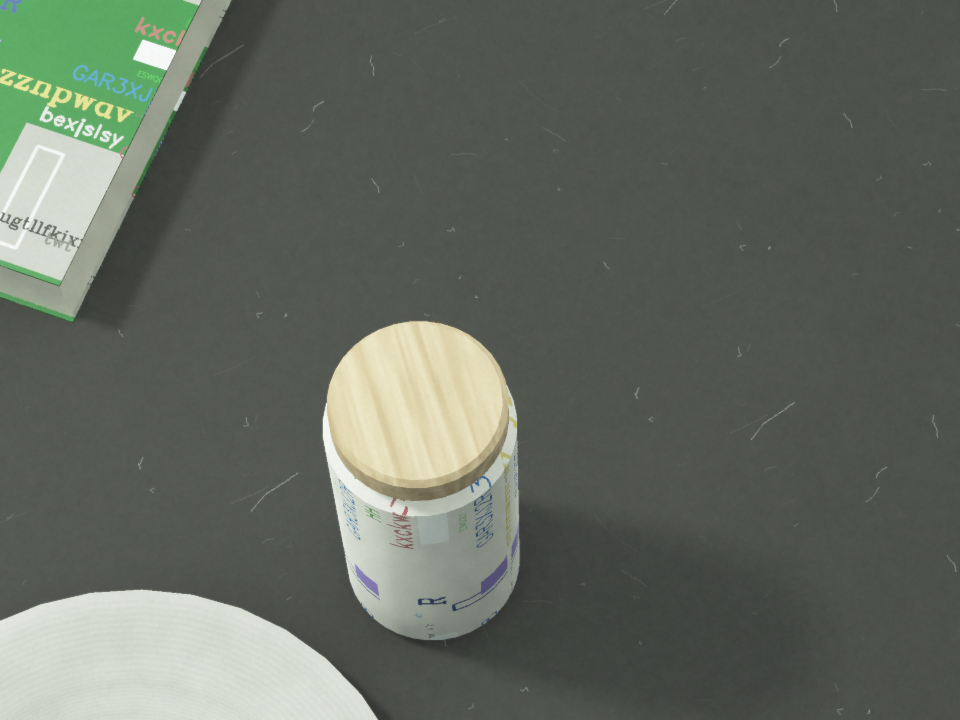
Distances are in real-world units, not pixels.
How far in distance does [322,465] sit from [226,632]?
8.0 centimetres

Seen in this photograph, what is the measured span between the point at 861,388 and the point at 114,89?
1.027ft

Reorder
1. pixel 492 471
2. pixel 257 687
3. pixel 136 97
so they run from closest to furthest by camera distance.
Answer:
pixel 492 471 → pixel 257 687 → pixel 136 97

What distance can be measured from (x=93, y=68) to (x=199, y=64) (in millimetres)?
53

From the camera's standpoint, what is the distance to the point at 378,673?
3.226 feet

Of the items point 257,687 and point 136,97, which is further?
point 136,97

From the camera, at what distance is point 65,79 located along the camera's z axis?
1053mm

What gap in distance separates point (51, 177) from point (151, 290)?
0.193ft

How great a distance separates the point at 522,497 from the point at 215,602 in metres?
0.12

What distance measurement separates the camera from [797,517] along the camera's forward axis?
1.01 metres

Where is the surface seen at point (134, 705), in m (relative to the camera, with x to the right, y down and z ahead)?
(-0.126, 0.126, 0.974)

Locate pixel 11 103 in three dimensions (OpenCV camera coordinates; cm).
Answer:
(-18.3, -10.0, 104.9)

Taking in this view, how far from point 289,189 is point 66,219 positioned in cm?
9.3

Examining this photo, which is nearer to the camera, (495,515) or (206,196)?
(495,515)

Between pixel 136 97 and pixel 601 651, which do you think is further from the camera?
pixel 136 97

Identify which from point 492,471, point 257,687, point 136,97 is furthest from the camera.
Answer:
point 136,97

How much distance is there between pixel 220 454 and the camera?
102.1 cm

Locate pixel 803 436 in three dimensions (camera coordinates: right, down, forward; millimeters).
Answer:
(123, 29, 1019)

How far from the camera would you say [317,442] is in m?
1.02

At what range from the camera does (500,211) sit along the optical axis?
41.82 inches

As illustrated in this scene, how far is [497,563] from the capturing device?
0.94m

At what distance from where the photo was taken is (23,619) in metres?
0.98

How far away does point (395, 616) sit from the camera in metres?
0.97
